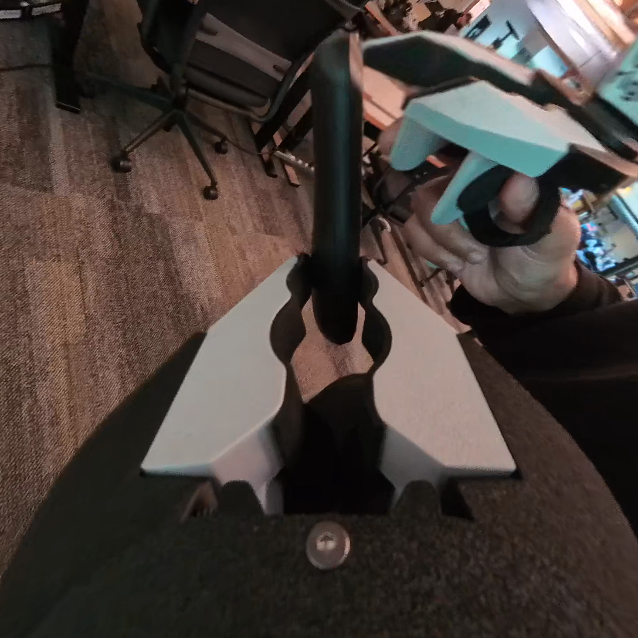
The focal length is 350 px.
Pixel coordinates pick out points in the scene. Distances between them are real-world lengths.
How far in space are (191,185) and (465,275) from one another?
5.700 ft

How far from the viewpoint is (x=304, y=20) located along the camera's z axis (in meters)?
1.171

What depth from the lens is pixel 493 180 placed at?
14.9 cm

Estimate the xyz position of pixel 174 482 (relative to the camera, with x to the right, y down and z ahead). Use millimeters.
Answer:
(-25, 28, 64)

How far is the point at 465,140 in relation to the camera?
115mm

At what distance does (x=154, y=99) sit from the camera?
1.512 m

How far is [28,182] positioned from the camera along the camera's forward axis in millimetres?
1199

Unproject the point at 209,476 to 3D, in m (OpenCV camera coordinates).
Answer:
(-0.019, 0.028, 0.065)

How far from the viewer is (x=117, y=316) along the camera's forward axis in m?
1.211

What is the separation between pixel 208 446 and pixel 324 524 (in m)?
0.027

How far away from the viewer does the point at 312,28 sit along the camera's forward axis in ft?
3.975

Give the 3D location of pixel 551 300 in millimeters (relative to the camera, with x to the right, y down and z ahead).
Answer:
(166, -14, 241)

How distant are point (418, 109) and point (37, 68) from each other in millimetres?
1983

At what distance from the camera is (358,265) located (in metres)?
0.124

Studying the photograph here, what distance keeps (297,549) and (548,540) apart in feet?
0.126

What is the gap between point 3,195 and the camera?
1135 mm
